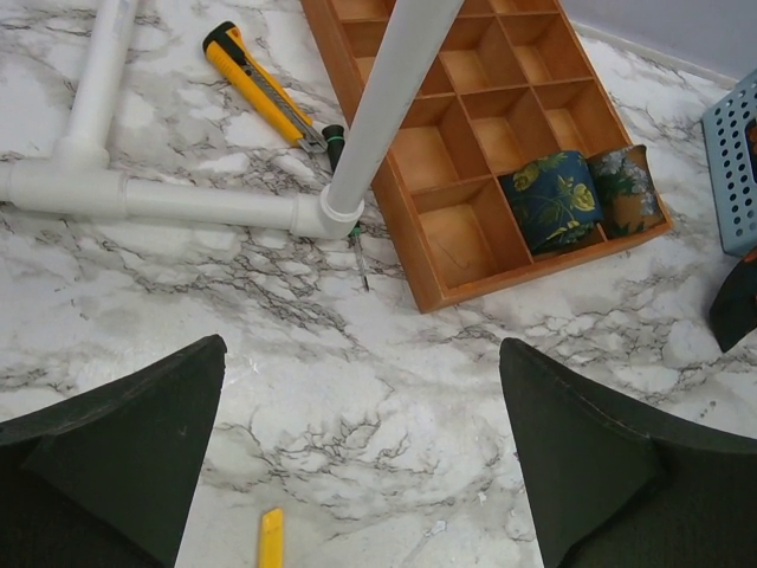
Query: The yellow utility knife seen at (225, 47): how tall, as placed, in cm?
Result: 1.9
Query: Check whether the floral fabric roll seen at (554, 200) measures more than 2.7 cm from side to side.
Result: Yes
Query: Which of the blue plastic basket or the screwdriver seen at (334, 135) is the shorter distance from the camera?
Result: screwdriver
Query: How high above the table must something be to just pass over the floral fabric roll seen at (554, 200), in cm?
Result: 9.1
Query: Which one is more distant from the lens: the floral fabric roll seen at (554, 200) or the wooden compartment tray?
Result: wooden compartment tray
